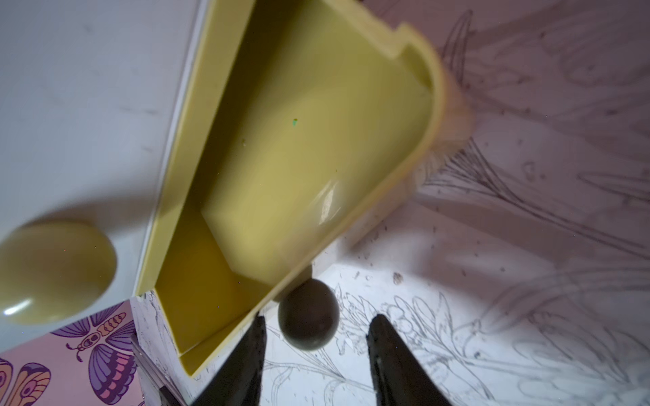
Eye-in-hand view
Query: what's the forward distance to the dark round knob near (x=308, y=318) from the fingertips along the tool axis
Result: about 7 millimetres
